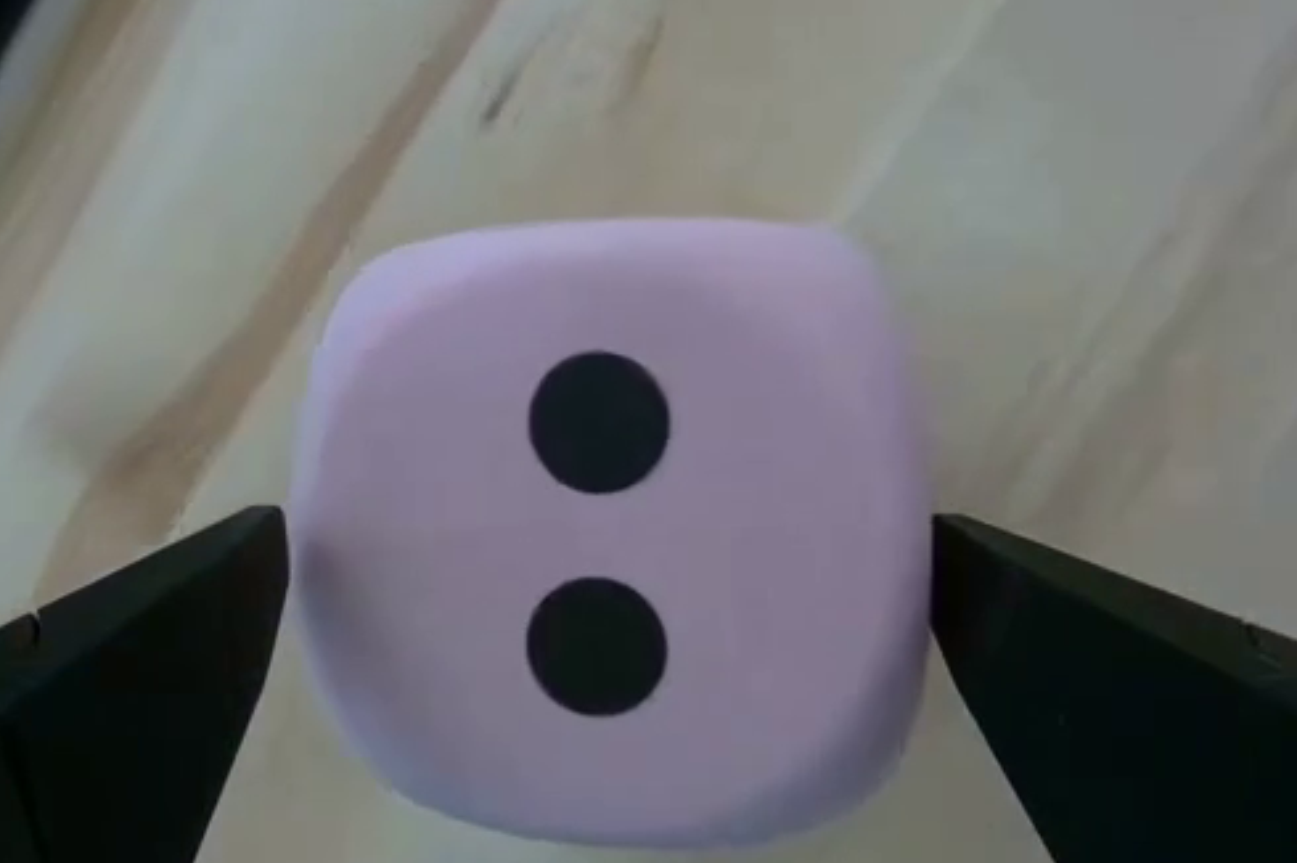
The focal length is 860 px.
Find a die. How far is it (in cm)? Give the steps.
Position in the image: (604, 528)
Edge pixels: (292, 533), (930, 533)
Apparent size = 930 - 292 = 638 px
Physical size ~ 7.5 cm
Distance from the camera = focal length * physical size / apparent size = 860 * 7.5 / 638 = 10.1 cm
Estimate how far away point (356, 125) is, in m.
0.185
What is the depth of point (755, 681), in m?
0.096
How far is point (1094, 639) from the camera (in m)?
0.078
